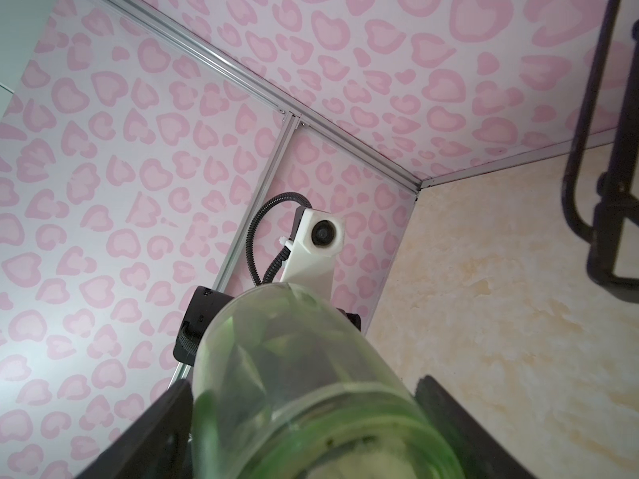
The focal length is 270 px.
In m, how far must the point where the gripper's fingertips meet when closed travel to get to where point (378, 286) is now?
0.740

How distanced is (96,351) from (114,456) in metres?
0.737

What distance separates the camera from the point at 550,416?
1.079 feet

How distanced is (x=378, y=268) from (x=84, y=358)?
30.38 inches

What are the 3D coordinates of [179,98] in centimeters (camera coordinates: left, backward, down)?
(33.7, -62.2, -31.7)

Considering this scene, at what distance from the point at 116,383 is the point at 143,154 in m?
0.512

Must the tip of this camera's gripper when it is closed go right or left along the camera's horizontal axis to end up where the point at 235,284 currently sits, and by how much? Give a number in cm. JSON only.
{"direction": "left", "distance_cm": 20.9}

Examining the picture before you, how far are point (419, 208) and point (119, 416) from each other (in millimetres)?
884

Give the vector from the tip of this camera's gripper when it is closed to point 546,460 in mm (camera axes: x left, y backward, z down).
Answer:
(-260, -221, 179)

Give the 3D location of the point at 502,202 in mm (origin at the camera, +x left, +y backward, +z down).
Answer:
(-327, -505, -62)

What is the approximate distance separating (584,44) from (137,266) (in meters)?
0.839

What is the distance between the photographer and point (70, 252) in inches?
22.34

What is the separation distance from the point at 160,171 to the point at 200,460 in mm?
680

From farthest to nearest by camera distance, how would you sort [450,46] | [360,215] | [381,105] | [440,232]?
1. [360,215]
2. [440,232]
3. [381,105]
4. [450,46]

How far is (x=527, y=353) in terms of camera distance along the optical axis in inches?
14.75

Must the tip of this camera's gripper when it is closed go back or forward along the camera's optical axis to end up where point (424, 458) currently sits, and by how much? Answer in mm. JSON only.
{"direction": "back", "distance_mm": 21}

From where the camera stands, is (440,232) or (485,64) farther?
(440,232)

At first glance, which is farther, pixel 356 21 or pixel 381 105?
pixel 381 105

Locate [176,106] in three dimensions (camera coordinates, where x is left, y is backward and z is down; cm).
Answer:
(34.5, -62.1, -29.8)

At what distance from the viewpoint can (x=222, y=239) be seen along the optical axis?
66.5cm

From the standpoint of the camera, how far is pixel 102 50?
0.570 m

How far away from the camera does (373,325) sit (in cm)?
69.1

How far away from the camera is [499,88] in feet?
1.420

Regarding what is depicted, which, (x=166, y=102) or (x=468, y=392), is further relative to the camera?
(x=166, y=102)

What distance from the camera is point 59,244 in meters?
0.561

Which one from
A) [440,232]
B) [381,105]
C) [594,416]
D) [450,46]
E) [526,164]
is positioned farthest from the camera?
[440,232]

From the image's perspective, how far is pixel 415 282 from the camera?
62.2cm
